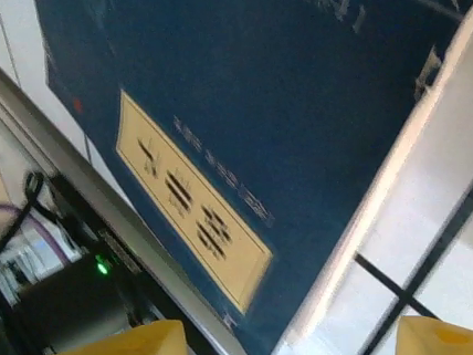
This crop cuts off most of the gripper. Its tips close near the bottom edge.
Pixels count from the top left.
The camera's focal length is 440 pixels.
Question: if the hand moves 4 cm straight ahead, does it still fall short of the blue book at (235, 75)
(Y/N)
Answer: Y

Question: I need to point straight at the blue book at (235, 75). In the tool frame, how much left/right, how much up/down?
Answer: left by 0.6 in and up by 1.7 in

